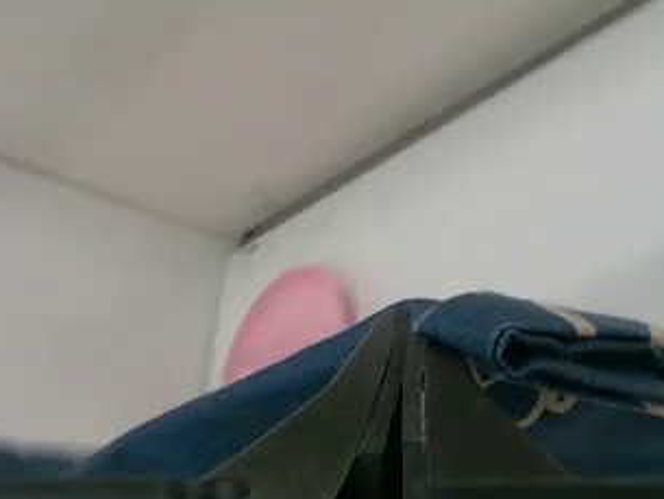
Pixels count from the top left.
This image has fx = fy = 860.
Based on this photo, what's the distance between the surface at 560,86 and the surface at 523,247 in centimeters? Round it. Just the number.
=> 14
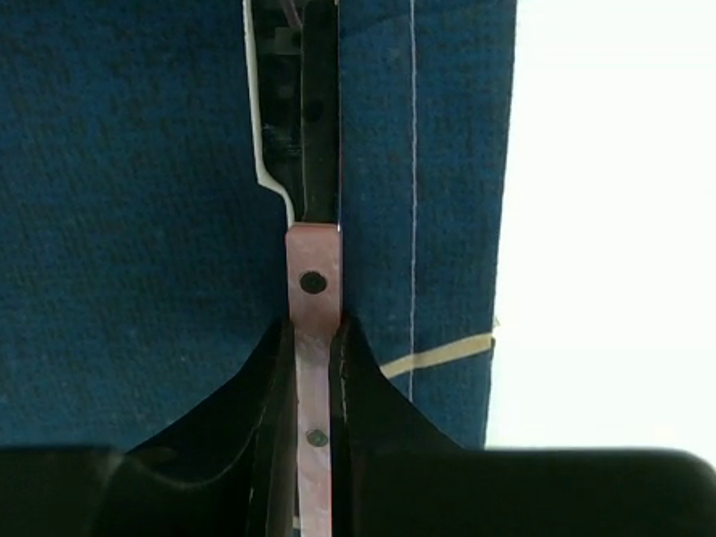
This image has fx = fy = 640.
Based on this photo, what's the distance between the surface at 87,71 and the surface at 425,185 in centimeters? Round it. Just the number.
=> 7
